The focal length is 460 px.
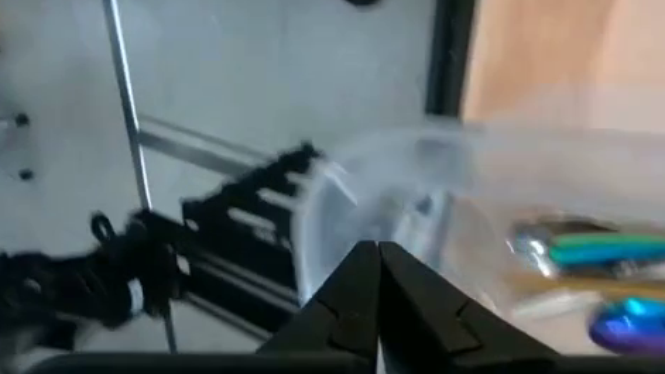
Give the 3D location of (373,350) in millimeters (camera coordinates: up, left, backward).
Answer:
(-22, -6, -63)

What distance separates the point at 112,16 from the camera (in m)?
1.65

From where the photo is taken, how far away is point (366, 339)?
6.3 centimetres

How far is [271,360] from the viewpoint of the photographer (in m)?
0.04

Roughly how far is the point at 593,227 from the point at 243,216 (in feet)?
0.88

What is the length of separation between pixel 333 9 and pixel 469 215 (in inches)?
40.61

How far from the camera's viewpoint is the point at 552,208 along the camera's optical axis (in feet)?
0.74

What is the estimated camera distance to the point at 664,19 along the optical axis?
17.4 cm

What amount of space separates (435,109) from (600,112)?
0.248ft

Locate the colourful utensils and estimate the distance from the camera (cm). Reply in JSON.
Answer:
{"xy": [630, 257], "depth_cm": 20.9}

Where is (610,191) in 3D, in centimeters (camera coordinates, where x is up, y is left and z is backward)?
(-0.2, -12.7, -20.8)

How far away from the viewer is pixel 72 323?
33.2 centimetres

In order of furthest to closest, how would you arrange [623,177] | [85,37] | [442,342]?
[85,37]
[623,177]
[442,342]

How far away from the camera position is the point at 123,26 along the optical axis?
5.380 ft

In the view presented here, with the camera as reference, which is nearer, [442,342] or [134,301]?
[442,342]

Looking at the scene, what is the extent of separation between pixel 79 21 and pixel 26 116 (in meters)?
0.82

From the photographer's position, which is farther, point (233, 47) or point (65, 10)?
point (65, 10)

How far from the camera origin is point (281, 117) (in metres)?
1.42
